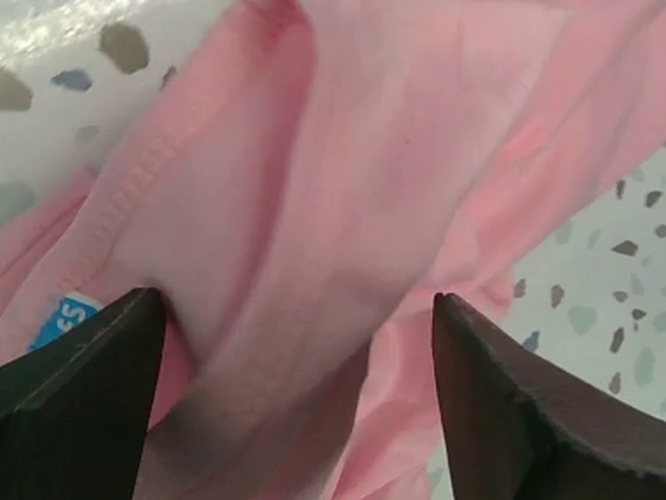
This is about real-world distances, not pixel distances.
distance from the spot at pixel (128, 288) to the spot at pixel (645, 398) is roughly 0.31 m
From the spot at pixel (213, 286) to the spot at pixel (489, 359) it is 0.06 m.
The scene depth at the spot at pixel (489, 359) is 0.10 m.
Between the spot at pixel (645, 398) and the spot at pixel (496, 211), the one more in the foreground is the spot at pixel (496, 211).
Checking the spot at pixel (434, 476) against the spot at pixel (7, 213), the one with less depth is the spot at pixel (7, 213).
